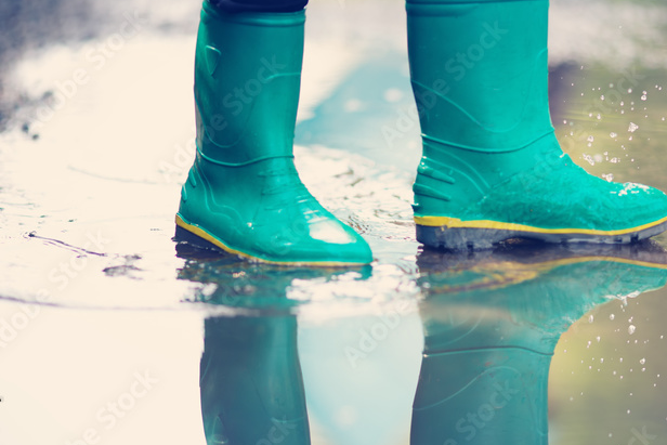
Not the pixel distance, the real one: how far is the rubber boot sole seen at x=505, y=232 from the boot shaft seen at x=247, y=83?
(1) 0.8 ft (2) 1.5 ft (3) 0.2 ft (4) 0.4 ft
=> (1)
